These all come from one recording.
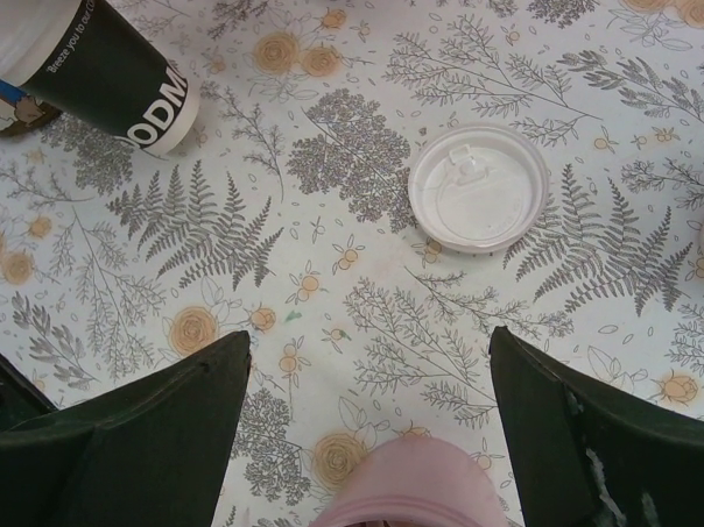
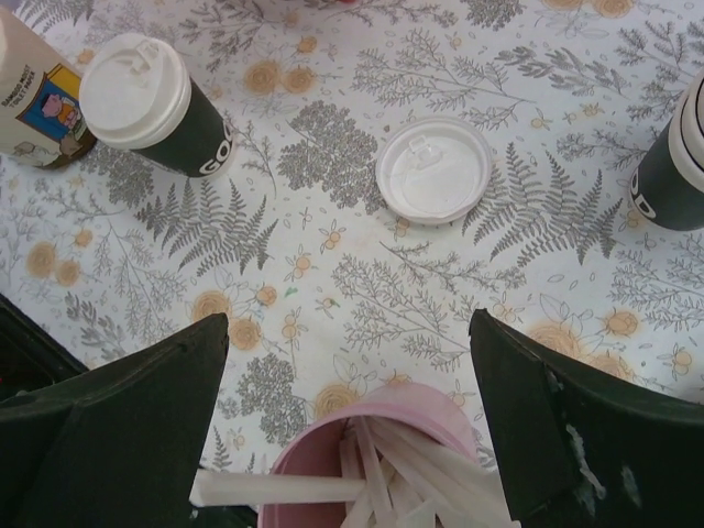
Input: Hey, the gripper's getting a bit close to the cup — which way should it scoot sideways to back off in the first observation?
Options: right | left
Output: right
